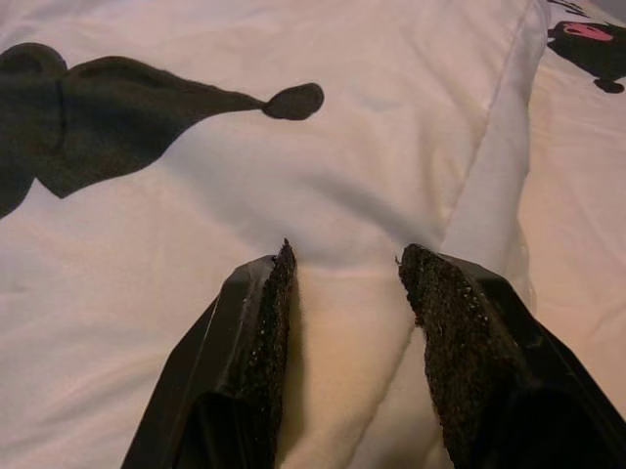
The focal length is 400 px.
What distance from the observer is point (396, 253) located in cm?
11.5

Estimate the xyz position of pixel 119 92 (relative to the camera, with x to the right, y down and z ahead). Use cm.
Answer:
(-6.5, -4.7, 13.3)

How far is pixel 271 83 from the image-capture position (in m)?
0.15

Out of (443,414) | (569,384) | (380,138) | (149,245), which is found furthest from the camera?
(380,138)

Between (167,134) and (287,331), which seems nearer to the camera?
(287,331)

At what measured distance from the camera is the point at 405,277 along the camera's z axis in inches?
4.35

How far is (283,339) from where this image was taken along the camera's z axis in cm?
8.9

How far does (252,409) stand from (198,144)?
8.4 cm

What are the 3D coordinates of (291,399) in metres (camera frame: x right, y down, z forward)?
(-0.005, 0.037, 0.088)

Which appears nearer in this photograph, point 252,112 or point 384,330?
point 384,330

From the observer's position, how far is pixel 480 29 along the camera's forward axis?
18.9 cm

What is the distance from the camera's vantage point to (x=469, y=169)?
0.14 metres

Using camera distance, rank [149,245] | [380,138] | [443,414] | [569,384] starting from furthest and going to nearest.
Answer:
[380,138], [149,245], [443,414], [569,384]

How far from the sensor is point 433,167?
0.13m

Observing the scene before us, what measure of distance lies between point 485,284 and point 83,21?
0.602 feet

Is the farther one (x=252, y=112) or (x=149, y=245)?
(x=252, y=112)

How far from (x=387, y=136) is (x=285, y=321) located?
0.07 meters

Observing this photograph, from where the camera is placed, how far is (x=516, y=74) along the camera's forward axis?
18.5 centimetres

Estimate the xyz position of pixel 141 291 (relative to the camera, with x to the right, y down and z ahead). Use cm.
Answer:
(-4.4, 1.5, 10.1)

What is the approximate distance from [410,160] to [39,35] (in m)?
0.15

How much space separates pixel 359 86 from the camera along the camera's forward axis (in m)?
0.15

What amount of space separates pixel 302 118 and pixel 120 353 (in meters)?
0.09

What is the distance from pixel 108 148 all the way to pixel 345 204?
77 mm
